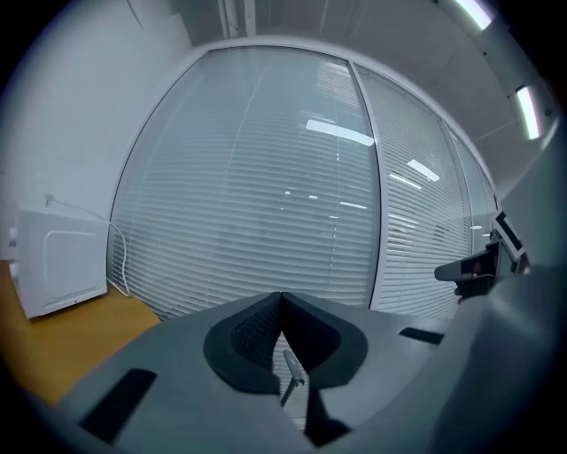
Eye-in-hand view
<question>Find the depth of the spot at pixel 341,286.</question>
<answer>0.347m.</answer>
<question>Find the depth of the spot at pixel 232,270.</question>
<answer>0.334m.</answer>
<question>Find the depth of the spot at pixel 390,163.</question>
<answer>0.396m.</answer>
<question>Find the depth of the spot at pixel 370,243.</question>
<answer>0.364m.</answer>
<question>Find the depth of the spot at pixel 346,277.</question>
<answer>0.350m.</answer>
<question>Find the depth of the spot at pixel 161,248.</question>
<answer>0.323m.</answer>
